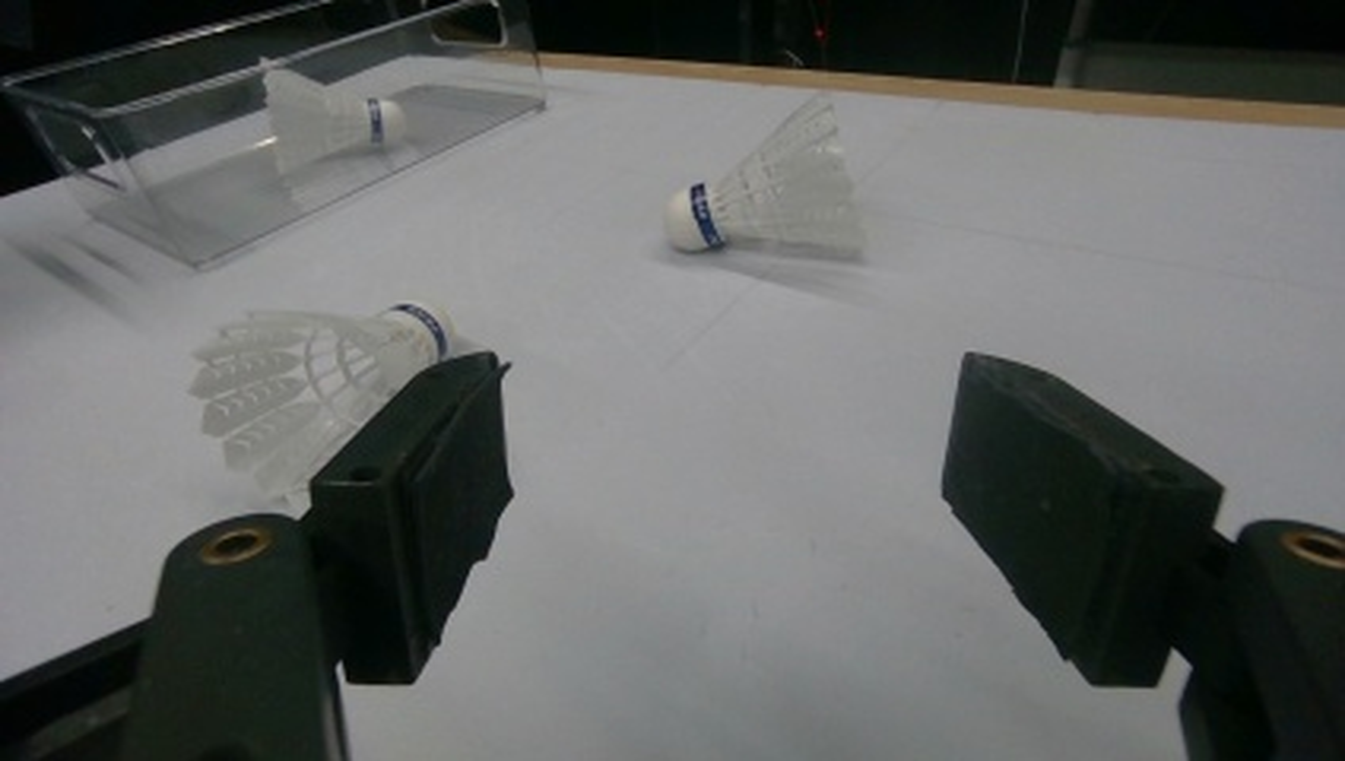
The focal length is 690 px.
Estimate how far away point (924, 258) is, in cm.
26.5
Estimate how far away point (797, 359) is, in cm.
22.6
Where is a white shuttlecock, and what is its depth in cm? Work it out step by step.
Pixel: (781, 198)
Endpoints: (668, 212), (844, 171)
Size in pixels = √((844 - 668)² + (212 - 171)²) = 181 px
Actual size ≈ 7.2 cm
Depth = focal length × actual size / size in pixels = 690 × 7.2 / 181 = 27.4 cm
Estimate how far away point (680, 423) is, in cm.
20.9
